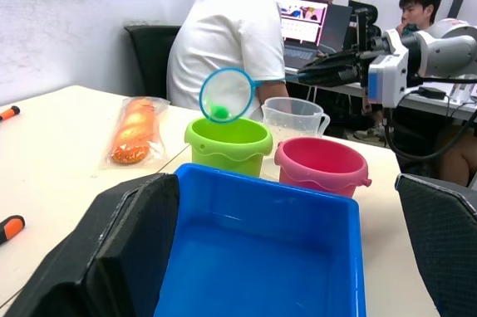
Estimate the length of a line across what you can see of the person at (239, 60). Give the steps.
Physical span ≈ 34.3 cm
Endpoints: (168, 60), (283, 60)
Apparent span = 283 - 168 = 115 px
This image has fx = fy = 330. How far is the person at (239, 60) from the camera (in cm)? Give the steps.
Distance = focal length * physical span / apparent span = 330 * 34.3 / 115 = 98.4 cm
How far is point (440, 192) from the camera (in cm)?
7.6
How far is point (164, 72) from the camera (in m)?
1.01
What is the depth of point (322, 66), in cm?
41.0
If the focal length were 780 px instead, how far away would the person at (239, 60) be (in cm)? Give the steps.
Distance = focal length * physical span / apparent span = 780 * 34.3 / 115 = 232.6 cm
